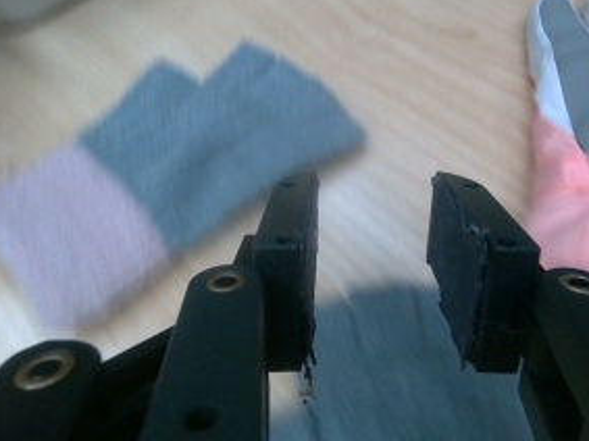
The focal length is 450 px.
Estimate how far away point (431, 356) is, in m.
0.161
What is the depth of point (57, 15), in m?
0.279
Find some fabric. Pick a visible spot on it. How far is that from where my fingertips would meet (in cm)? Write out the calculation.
Where the fingertips would meet: pixel (365, 217), depth ≈ 11.2 cm
Fabric: pixel (86, 221), depth ≈ 18.0 cm
Forward = object depth − fingertip depth = 18.0 − 11.2 = 6.8 cm
Right of the fingertips ≈ -10.6 cm
Down from the fingertips ≈ 0.6 cm
Distance = √(forward² + right² + down²) = √(6.8² + (-10.6)² + 0.6²) = 12.6 cm
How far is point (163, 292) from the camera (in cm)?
18.5
